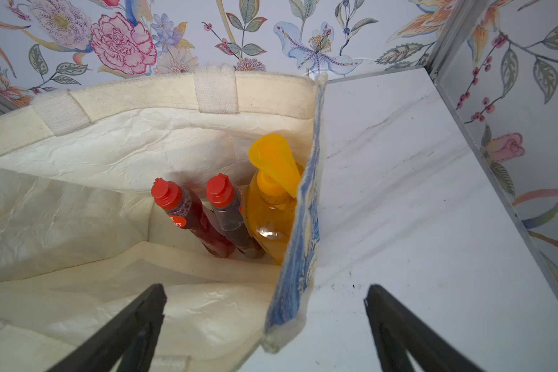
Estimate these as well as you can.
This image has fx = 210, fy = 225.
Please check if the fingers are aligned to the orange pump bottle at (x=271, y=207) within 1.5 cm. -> Nope
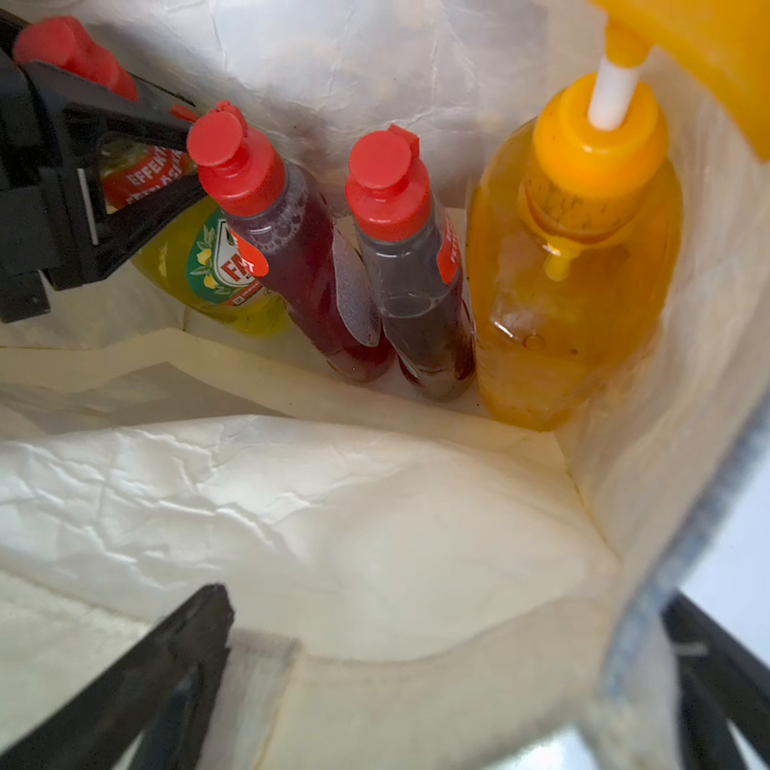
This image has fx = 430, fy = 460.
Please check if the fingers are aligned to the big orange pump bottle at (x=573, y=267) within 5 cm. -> Nope
